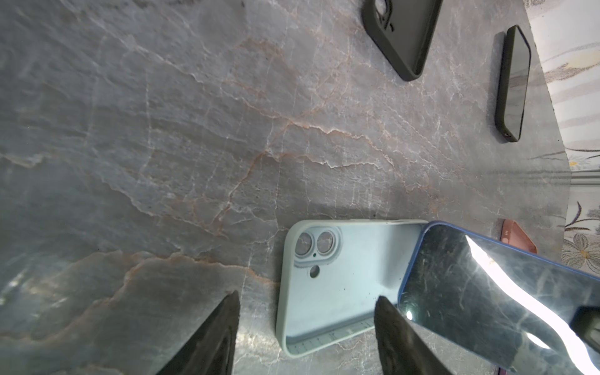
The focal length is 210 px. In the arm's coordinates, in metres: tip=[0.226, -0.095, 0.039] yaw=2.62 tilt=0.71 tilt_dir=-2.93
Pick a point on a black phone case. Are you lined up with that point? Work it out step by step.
Black phone case: pixel (509, 39)
Going straight down, the gripper lands at: (272, 276)
Gap right in the picture ≈ 0.365 m
Gap up in the picture ≈ 0.243 m
Picture right, in the arm's axes = (cos(yaw), sin(yaw)) = (cos(2.62), sin(2.62)) = (-0.867, 0.498)
Picture up, in the arm's axes = (-sin(yaw), cos(yaw)) = (-0.498, -0.867)
Move = gap right × picture right + gap up × picture up = 0.365 × (-0.867, 0.498) + 0.243 × (-0.498, -0.867) = (-0.437, -0.029) m
Target = tip + move = (0.226, -0.095) + (-0.437, -0.029) = (-0.211, -0.124) m
Distance to move = √((-0.437)² + (-0.029)²) = 0.438 m
Lined up (within 0.02 m)? 0.438 ≥ 0.02, so no
